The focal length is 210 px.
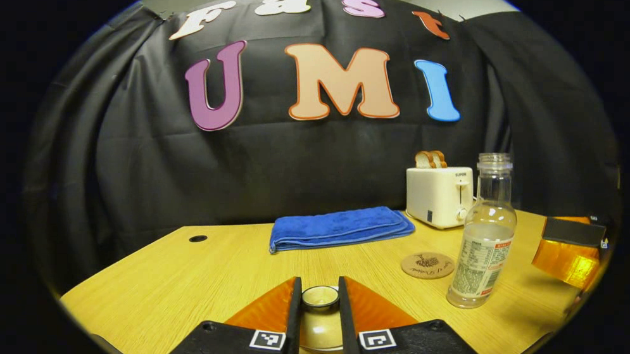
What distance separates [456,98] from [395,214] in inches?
21.49

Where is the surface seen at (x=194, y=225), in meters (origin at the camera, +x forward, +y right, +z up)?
(0.591, -0.419, -0.180)

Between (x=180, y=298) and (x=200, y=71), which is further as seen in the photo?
(x=200, y=71)

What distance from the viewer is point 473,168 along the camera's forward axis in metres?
0.59

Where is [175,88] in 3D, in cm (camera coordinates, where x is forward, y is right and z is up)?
(53.6, -49.9, 37.5)

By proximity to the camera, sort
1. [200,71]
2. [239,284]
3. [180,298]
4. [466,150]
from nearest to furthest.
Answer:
[180,298] → [239,284] → [200,71] → [466,150]

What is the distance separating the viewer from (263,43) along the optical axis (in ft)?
1.75

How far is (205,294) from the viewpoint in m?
0.21

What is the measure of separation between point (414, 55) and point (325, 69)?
35.9cm

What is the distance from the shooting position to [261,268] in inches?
12.45

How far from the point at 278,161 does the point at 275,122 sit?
0.438 ft

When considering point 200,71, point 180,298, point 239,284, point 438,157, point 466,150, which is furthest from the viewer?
point 466,150

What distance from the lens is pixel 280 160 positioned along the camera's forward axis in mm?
593

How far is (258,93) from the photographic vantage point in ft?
1.81

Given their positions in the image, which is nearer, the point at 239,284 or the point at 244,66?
the point at 239,284

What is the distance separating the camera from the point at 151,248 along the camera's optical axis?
14.40 inches

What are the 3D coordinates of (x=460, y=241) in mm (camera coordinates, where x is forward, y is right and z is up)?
(313, 296, -142)

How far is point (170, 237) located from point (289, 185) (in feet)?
1.37

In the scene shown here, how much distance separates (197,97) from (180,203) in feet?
1.34

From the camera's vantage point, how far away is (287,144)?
585mm

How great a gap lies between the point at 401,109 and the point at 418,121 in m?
0.08

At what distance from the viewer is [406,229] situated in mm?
429

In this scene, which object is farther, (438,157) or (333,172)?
(333,172)
